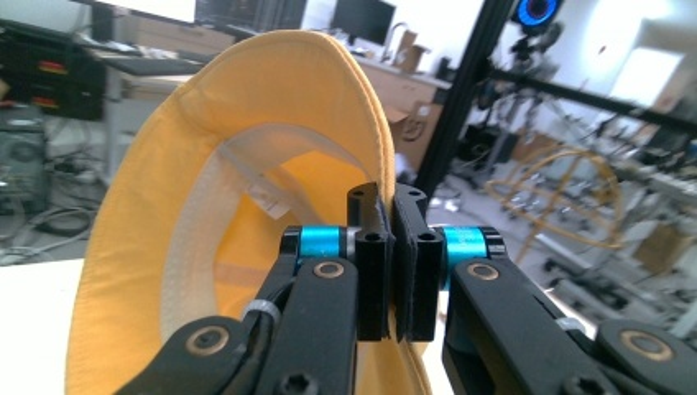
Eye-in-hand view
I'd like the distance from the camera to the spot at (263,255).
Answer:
about 205 mm
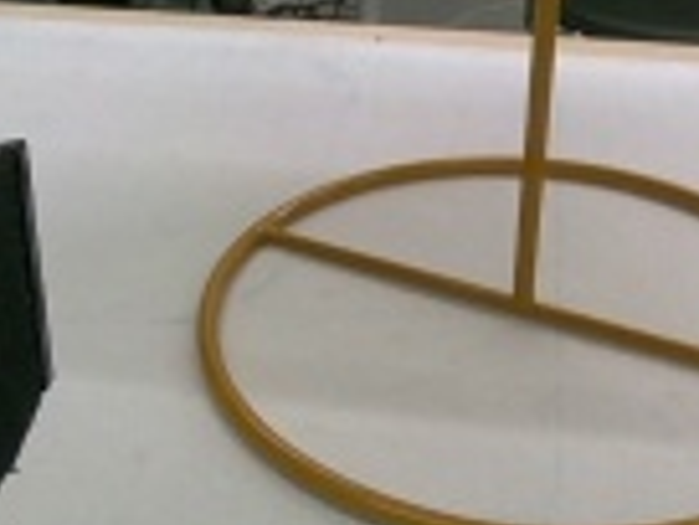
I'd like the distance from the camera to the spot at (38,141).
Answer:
about 362 mm
